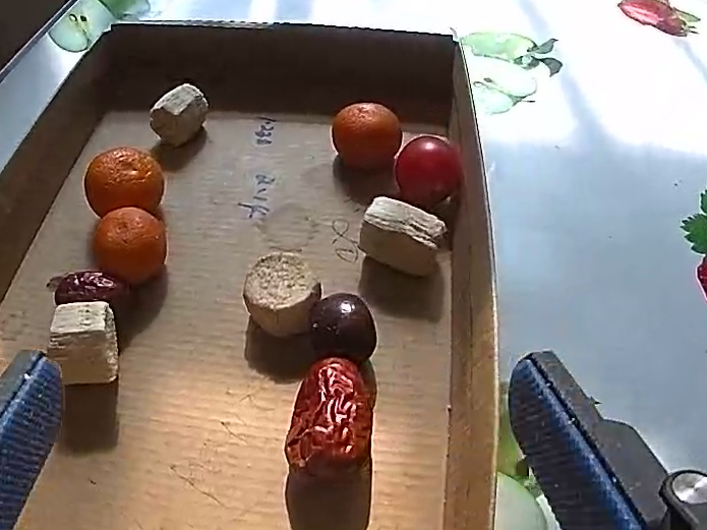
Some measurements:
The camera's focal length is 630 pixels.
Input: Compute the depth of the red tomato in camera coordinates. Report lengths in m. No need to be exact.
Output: 0.27 m
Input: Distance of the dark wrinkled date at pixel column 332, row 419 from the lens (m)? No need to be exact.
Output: 0.19 m
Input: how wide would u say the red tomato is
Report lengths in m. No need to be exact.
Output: 0.03 m
